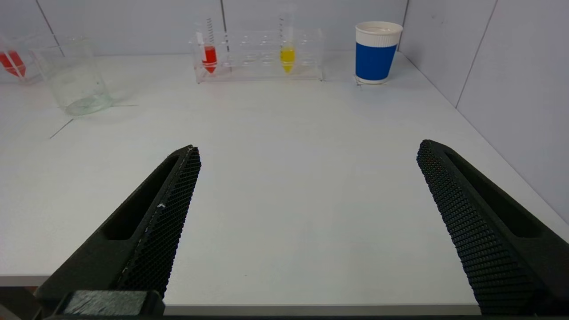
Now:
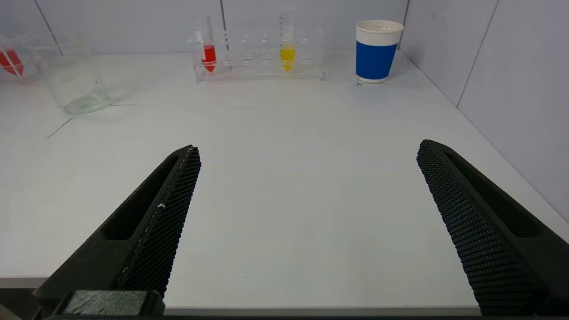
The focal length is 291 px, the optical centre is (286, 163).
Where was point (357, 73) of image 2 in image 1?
[357, 74]
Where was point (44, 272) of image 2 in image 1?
[44, 271]
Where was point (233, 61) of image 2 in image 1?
[233, 62]
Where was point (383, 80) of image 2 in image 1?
[383, 81]
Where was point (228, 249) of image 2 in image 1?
[228, 248]
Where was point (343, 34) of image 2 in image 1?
[343, 35]
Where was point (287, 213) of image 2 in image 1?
[287, 212]
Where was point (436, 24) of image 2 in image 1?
[435, 25]
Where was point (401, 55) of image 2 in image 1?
[400, 56]
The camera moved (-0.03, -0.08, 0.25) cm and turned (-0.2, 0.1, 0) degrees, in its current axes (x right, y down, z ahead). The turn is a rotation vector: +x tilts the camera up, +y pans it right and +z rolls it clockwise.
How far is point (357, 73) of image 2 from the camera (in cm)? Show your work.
In image 1: (357, 74)
Lens distortion: small
Without the rotation = (357, 74) rotated by (0.2, -0.1, 0) degrees = (357, 73)
Disparity in x = 357 - 357 = 0 px, too small to triangulate
Depth by eye ≈ 52.2 cm
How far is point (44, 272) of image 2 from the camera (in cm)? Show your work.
In image 1: (44, 271)
Lens distortion: small
Without the rotation = (44, 271) rotated by (0.2, -0.1, 0) degrees = (43, 270)
Disparity in y = 270 - 272 = -2 px, too small to triangulate
Depth by eye ≈ 22.4 cm
